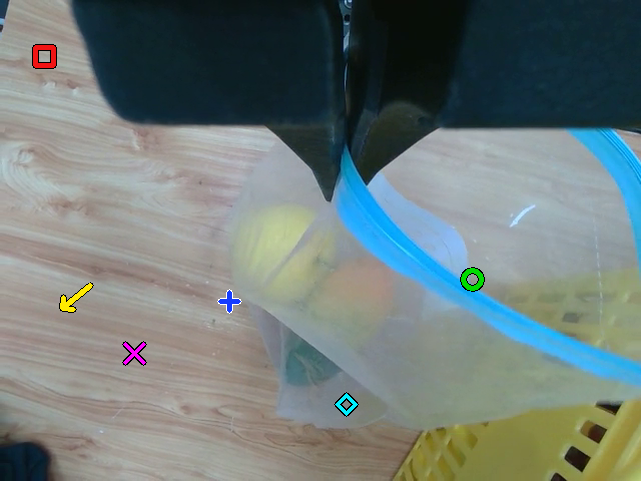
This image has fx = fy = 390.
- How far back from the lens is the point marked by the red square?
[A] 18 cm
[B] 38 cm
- B
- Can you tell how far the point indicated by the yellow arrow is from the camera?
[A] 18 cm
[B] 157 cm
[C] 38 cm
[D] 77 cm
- C
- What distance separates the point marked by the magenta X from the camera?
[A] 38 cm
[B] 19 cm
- A
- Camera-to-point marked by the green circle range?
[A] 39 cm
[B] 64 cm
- A
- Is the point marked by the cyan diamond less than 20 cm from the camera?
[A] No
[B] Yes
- A
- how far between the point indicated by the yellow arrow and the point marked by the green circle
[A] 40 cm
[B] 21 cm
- A
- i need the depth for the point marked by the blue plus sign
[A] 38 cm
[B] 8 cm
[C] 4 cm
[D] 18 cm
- A
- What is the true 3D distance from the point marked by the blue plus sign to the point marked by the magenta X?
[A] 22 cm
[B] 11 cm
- B
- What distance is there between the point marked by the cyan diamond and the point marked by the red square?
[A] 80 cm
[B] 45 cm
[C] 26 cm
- B
